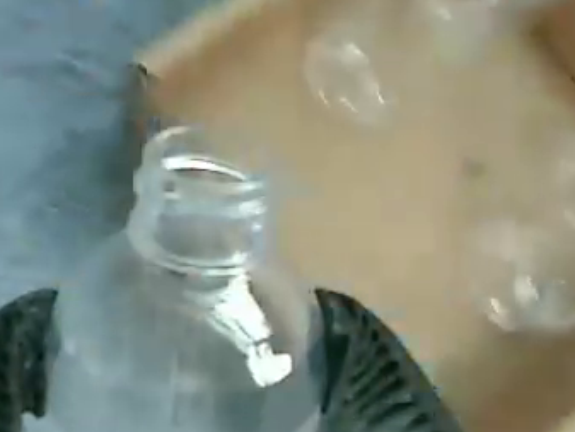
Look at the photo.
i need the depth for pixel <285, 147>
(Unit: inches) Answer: 10.3 in
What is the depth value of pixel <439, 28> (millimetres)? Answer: 286 mm
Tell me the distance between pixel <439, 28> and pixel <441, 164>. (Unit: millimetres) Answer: 51 mm
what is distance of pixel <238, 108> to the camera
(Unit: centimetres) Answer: 25.7 cm
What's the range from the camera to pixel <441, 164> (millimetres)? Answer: 278 mm
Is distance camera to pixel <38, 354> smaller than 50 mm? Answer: nope
